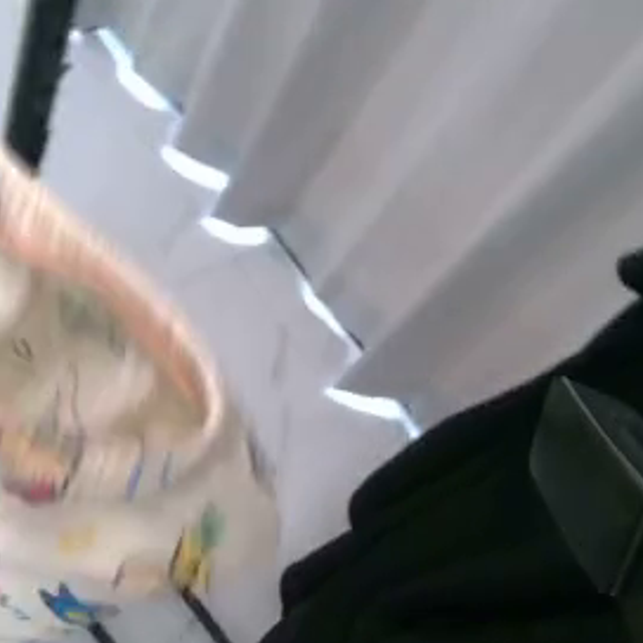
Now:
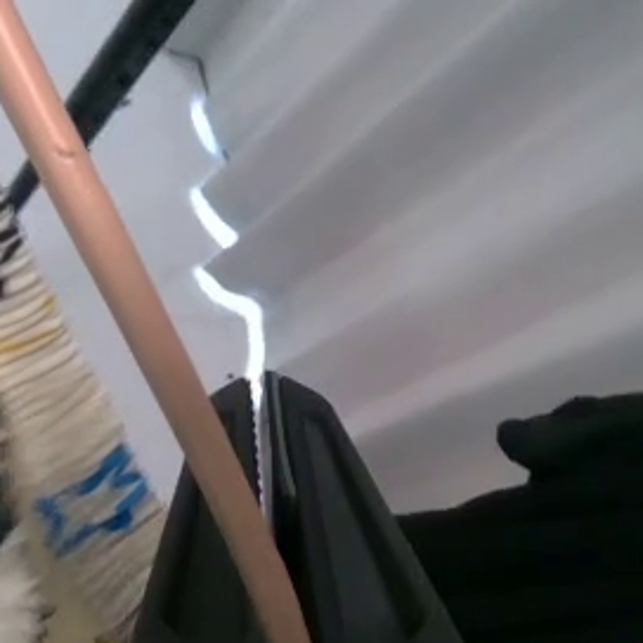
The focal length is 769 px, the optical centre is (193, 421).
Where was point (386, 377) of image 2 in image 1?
[416, 246]
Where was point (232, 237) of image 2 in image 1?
[223, 178]
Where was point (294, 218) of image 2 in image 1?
[269, 132]
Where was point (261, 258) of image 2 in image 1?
[258, 184]
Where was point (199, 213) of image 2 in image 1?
[178, 167]
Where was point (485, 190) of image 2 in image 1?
[443, 22]
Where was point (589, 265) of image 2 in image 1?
[575, 49]
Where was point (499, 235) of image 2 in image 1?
[474, 60]
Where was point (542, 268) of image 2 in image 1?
[529, 73]
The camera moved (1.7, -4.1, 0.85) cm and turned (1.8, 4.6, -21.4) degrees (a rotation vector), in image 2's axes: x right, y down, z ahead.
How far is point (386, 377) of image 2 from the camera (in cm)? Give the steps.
Same point in image 1: (416, 246)
Lens distortion: small
With the camera's turn undone = (416, 246) rotated by (-1.8, -4.6, 21.4) degrees = (393, 354)
Disparity in y = 354 − 377 = -23 px
Pixels from centre = 354 − 421 = -67 px
Depth = (focal length × move down − pixels from centre × move ahead) / disparity = (769 × (-4.1) − (-67) × 0.85) / (-23) = (-3152.9 − (-56.95)) / (-23) = -3095.95 / (-23) = 134.6 cm
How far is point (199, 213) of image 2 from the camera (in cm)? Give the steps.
Same point in image 1: (178, 167)
Lens distortion: small
With the camera's turn undone = (178, 167) rotated by (-1.8, -4.6, 21.4) degrees = (206, 194)
Disparity in y = 194 − 213 = -19 px
Pixels from centre = 194 − 421 = -227 px
Depth = (focal length × move down − pixels from centre × move ahead) / disparity = (769 × (-4.1) − (-227) × 0.85) / (-19) = (-3152.9 − (-192.95)) / (-19) = -2959.95 / (-19) = 155.8 cm
